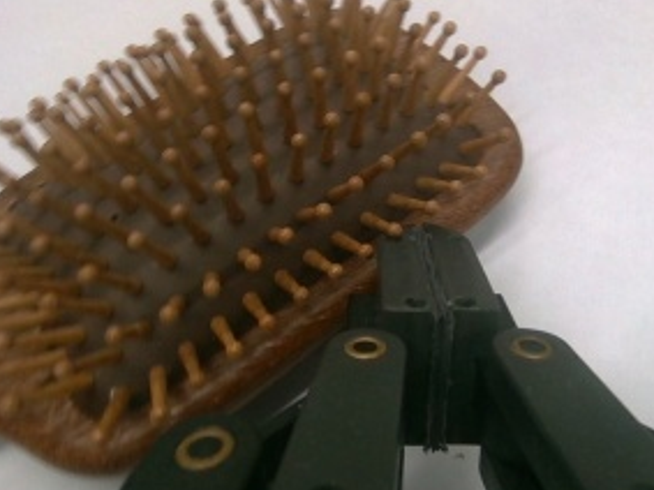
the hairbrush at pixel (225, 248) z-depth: 3.8 inches
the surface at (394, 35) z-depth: 4.5 inches
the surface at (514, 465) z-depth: 2.6 inches
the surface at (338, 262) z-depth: 3.8 inches
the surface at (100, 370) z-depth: 3.6 inches
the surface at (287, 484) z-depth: 1.9 inches
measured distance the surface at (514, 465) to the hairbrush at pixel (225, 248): 2.4 inches
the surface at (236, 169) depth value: 4.1 inches
